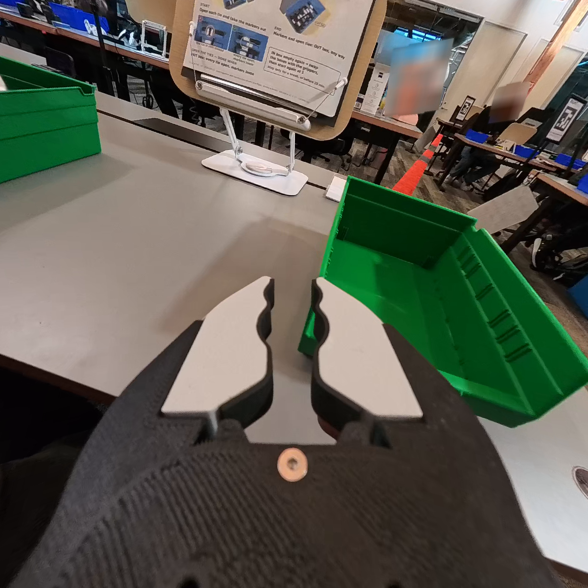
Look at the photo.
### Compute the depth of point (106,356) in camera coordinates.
20.6 centimetres

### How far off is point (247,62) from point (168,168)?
23.5 centimetres

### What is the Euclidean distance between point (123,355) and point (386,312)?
29.6 centimetres

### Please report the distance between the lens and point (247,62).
41.9 centimetres

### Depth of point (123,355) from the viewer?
21.0 centimetres

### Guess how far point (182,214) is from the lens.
38.6 centimetres

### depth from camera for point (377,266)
41.0 centimetres

